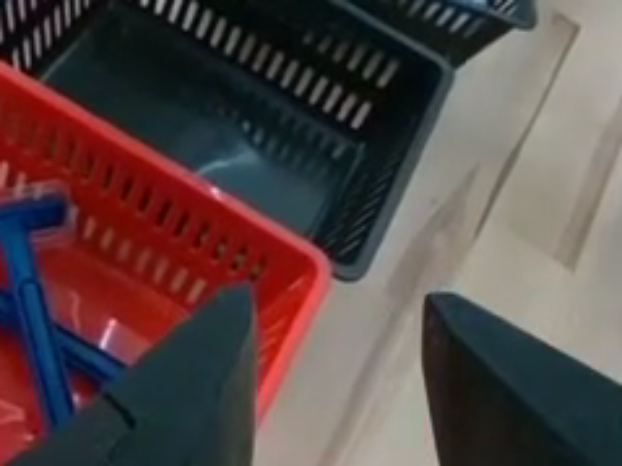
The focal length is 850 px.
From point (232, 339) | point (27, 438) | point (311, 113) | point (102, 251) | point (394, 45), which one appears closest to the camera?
point (232, 339)

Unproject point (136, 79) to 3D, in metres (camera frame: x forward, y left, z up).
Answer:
(0.338, 0.072, 0.063)

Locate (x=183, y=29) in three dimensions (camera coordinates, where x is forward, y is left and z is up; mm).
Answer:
(351, 54, 86)

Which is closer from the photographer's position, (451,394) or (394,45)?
(451,394)

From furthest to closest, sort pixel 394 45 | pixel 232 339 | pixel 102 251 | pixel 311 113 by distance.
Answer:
pixel 311 113
pixel 394 45
pixel 102 251
pixel 232 339

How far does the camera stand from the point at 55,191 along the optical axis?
0.275m

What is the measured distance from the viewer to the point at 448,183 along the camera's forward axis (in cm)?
36.6

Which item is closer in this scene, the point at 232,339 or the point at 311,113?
the point at 232,339

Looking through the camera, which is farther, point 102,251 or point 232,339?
point 102,251

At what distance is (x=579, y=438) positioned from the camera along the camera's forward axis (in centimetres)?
6.9

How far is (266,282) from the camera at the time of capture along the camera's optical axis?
0.266 metres

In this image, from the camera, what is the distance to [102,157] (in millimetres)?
257

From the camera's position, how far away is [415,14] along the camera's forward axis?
1.184 ft

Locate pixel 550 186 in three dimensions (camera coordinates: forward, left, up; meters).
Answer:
(0.385, -0.107, 0.022)

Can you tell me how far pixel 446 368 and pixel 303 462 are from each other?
0.200 meters

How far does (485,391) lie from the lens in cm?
8.5

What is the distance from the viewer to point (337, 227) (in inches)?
12.44

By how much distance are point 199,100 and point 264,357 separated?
0.453ft

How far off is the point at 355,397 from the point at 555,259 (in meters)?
0.117

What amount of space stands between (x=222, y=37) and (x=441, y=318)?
270 mm

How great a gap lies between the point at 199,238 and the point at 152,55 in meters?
0.114

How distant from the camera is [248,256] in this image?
0.263 m

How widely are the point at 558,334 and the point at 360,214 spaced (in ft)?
0.349
